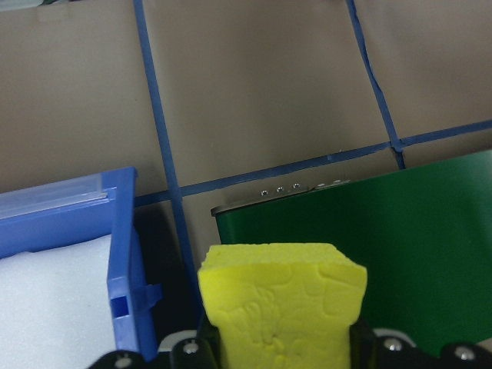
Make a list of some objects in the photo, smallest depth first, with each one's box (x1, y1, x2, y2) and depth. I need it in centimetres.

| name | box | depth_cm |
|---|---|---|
| blue plastic bin | [0, 168, 161, 361] | 27.6 |
| green conveyor belt | [216, 151, 492, 354] | 29.1 |

